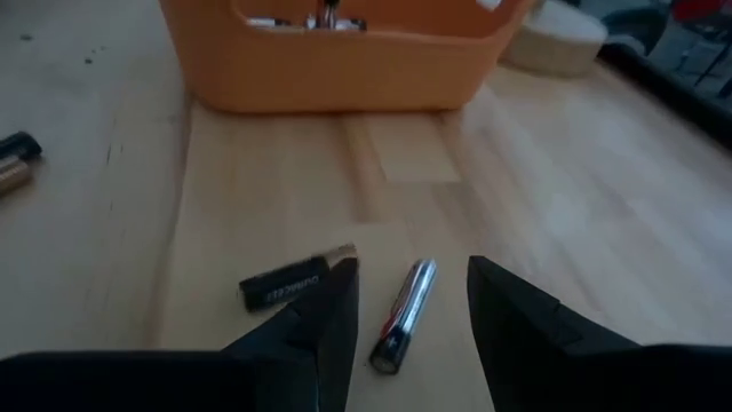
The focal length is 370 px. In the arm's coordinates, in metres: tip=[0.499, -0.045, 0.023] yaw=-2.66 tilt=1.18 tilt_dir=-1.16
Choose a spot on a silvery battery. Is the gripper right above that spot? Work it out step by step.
Silvery battery: at (407, 311)
Where the gripper would land: (385, 317)
Gap right in the image: about 0.008 m
Gap up in the image: about 0.002 m
Image right, in the arm's axes = (cos(yaw), sin(yaw)) = (cos(-2.66), sin(-2.66)) = (-0.886, -0.463)
Image up, in the arm's axes = (-sin(yaw), cos(yaw)) = (0.463, -0.886)
Move = gap right * image right + gap up * image up = 0.008 * (-0.886, -0.463) + 0.002 * (0.463, -0.886) = (-0.006, -0.005) m
Goal = tip + move = (0.499, -0.045) + (-0.006, -0.005) = (0.493, -0.050) m
Distance to move = sqrt((-0.006)^2 + (-0.005)^2) = 0.008 m
Lined up (within 0.02 m)? 0.008 < 0.02, so yes
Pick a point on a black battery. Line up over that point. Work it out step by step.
Black battery: at (291, 284)
Where the gripper would land: (385, 317)
Gap right in the image: about -0.033 m
Gap up in the image: about 0.007 m
Image right, in the arm's axes = (cos(yaw), sin(yaw)) = (cos(-2.66), sin(-2.66)) = (-0.886, -0.463)
Image up, in the arm's axes = (-sin(yaw), cos(yaw)) = (0.463, -0.886)
Move = gap right * image right + gap up * image up = -0.033 * (-0.886, -0.463) + 0.007 * (0.463, -0.886) = (0.032, 0.009) m
Goal = tip + move = (0.499, -0.045) + (0.032, 0.009) = (0.531, -0.036) m
Distance to move = sqrt(0.032^2 + 0.009^2) = 0.033 m
Lined up before the move (within 0.02 m)? 0.033 >= 0.02, so no
